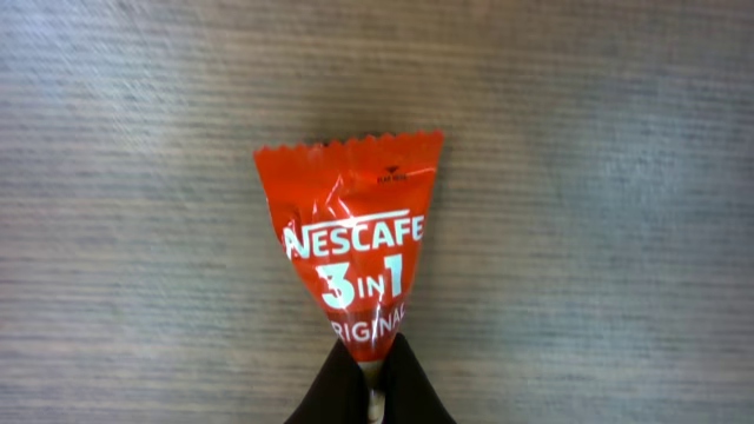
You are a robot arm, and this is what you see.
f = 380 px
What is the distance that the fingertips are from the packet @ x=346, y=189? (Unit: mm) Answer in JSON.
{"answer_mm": 45}

